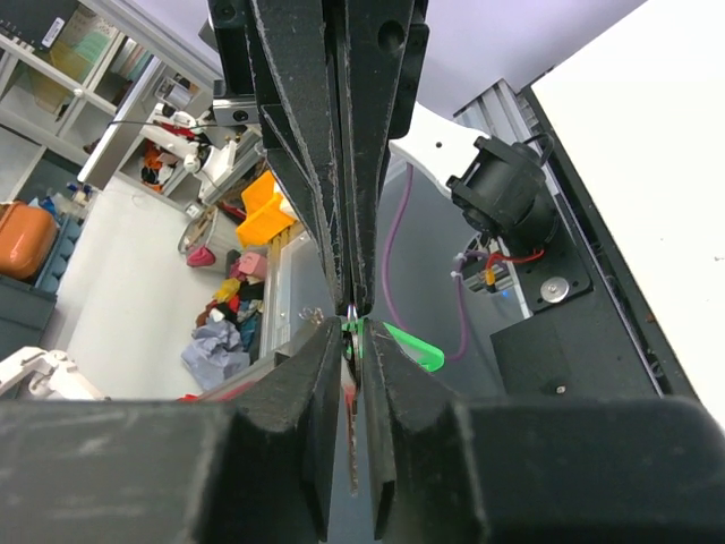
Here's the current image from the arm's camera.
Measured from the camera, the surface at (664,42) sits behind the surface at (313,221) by 35.3 cm.
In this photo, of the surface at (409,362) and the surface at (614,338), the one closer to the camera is the surface at (409,362).
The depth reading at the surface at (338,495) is 57.4 cm.
